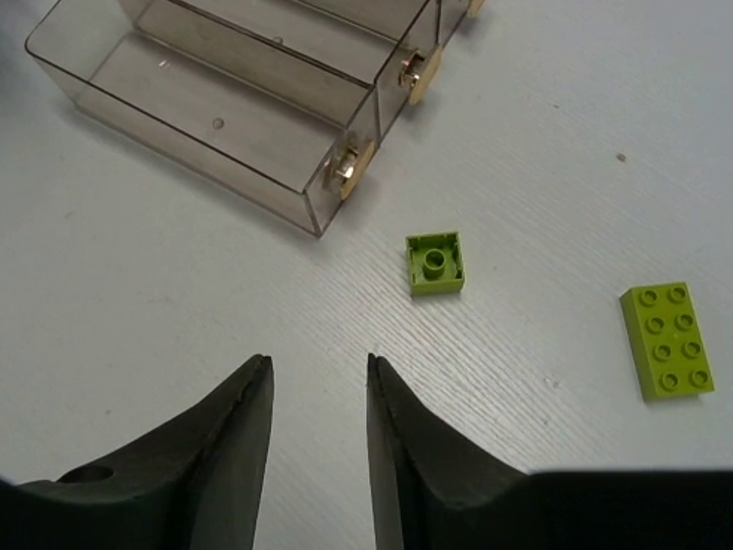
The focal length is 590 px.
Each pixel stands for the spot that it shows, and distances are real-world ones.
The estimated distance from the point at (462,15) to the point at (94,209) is 0.29 m.
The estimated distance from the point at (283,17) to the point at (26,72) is 0.20 m.
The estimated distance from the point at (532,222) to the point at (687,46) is 0.17 m.
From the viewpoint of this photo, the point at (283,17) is 0.45 m away.
